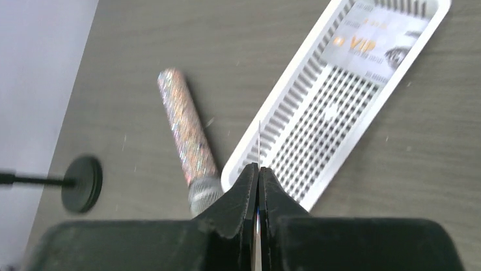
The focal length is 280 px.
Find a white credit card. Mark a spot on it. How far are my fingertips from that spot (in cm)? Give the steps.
Where the fingertips would meet: at (257, 173), depth ≈ 14.9 cm
White credit card: at (377, 32), depth ≈ 28.3 cm
Forward = object depth - fingertip depth = 28.3 - 14.9 = 13.4 cm
Right of the fingertips ≈ 11.9 cm
Down from the fingertips ≈ -12.7 cm
Distance = sqrt(forward^2 + right^2 + down^2) = sqrt(13.4^2 + 11.9^2 + (-12.7)^2) = 22.0 cm
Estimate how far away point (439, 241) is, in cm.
3.3
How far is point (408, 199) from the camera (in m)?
0.26
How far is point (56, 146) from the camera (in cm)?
60.9
